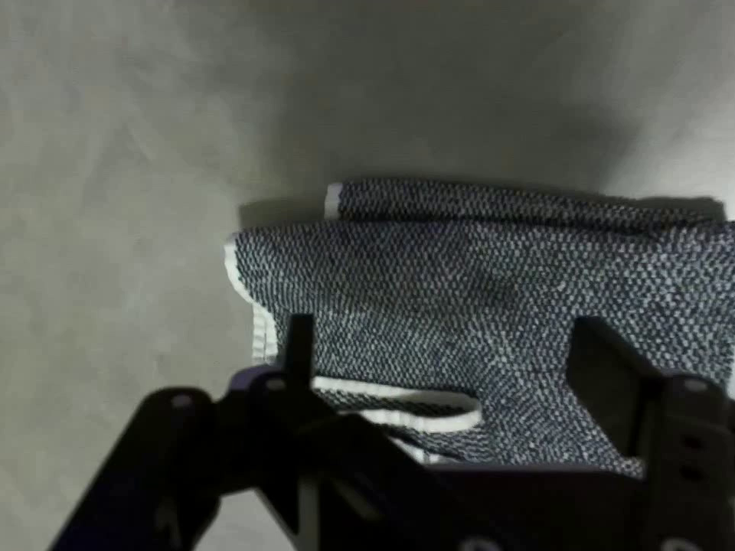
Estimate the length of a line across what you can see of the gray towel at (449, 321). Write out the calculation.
Physical size ≈ 22.4 cm
Endpoints: (254, 304), (733, 348)
Size in the image = √((733 − 254)² + (348 − 304)²) = 481 px
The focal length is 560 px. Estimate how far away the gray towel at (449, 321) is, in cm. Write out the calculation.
Distance = focal length × physical size ÷ size in the image = 560 × 22.4 ÷ 481 = 26.1 cm
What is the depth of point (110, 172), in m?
0.365
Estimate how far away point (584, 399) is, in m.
0.156
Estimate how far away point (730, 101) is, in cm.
22.8
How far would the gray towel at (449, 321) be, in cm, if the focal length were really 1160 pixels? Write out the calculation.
Distance = focal length × physical size ÷ size in the image = 1160 × 22.4 ÷ 481 = 54.0 cm
